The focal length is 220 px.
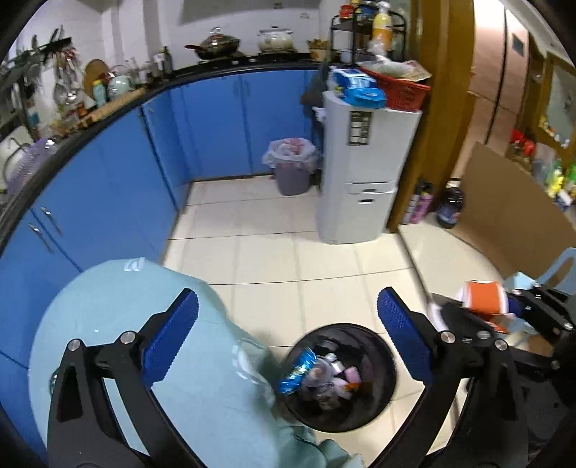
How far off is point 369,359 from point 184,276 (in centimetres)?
46.5

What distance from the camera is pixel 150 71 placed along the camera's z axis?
103.5 cm

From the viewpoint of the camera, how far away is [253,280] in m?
0.992

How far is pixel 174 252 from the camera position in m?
1.108

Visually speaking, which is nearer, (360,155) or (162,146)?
(360,155)

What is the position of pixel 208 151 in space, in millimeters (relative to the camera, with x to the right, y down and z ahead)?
(-531, -541, 1362)

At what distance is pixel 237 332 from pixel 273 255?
0.818 metres

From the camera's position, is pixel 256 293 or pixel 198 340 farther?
pixel 256 293

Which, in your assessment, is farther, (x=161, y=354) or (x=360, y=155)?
(x=360, y=155)

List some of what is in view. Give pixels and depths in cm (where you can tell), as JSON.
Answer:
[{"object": "round black waste bin", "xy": [340, 378], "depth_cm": 50.0}, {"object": "pale green cloth", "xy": [126, 324], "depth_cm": 25.5}, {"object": "crumpled blue foil snack wrapper", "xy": [297, 369]}]

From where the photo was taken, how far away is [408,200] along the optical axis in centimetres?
100.4

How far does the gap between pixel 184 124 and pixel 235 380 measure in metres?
1.433

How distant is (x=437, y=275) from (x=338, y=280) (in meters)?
0.518

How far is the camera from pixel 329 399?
17.60 inches

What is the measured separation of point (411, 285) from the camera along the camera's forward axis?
931mm

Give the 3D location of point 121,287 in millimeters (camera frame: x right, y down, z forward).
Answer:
(-289, 98, 300)

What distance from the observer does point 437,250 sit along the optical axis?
1.011 metres

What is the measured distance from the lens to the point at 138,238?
828mm
